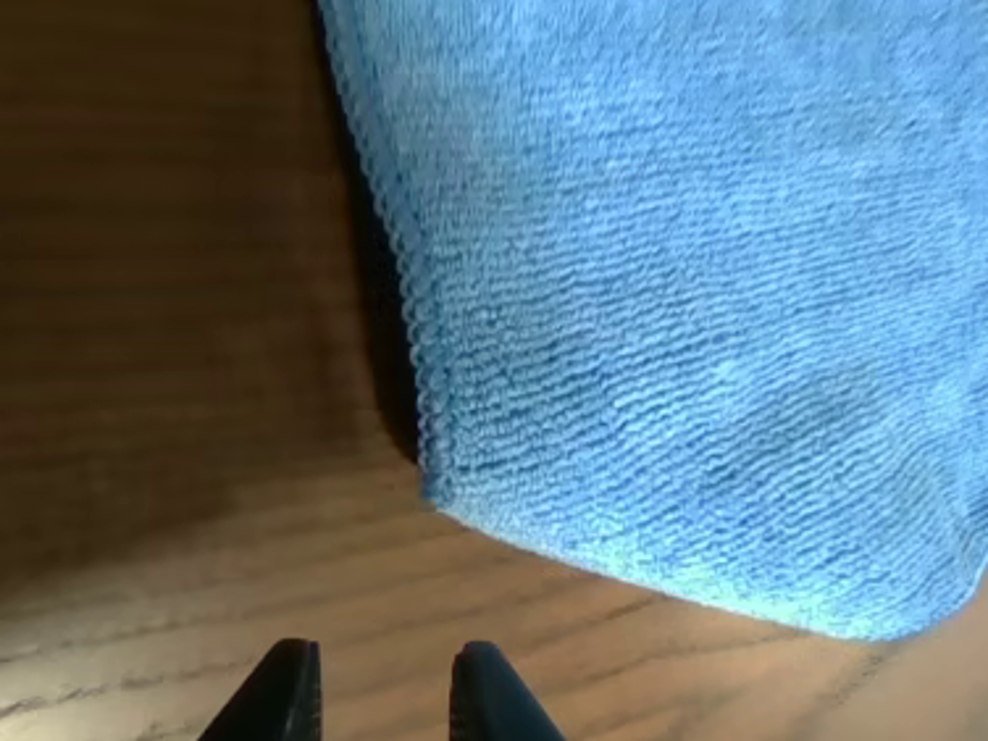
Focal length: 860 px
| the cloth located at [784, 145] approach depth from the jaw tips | 3.3 in |
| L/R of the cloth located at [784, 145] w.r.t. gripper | right |
